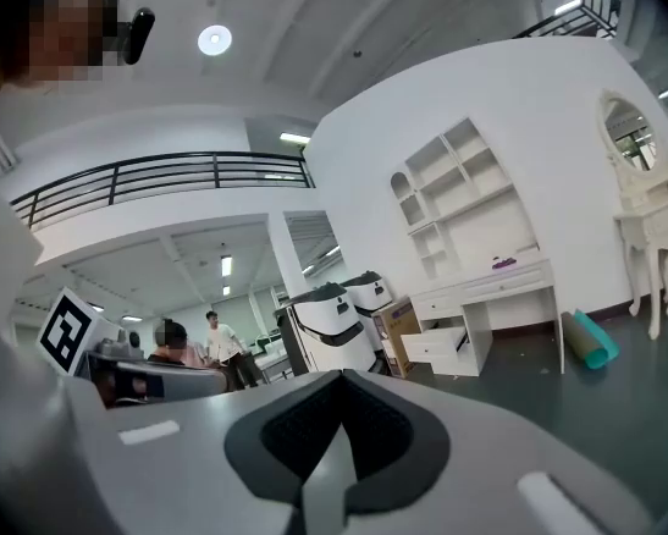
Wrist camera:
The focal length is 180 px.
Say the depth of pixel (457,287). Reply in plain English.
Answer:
The picture puts pixel (457,287) at a depth of 1.06 meters.
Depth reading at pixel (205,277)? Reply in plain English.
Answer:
Pixel (205,277) sits 4.21 meters from the camera.
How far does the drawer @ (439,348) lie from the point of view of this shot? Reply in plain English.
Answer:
The distance between the lens and the drawer @ (439,348) is 0.97 meters.
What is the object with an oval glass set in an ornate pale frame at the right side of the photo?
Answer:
It is a mirror on a white vanity table.
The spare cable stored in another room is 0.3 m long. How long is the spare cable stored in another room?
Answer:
The spare cable is 0.3 m long.
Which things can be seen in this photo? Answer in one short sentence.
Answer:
There are a white desk with shelves, a mirror, a rolled mat, a cardboard box, white and black machines, a railing, ceiling lights and some people.
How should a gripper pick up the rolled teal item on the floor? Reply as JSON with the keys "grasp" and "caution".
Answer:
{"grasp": "close the jaws gently around the roll near its middle", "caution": "keep it from unrolling while lifting"}
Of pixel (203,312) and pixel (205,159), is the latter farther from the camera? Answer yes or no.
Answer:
no
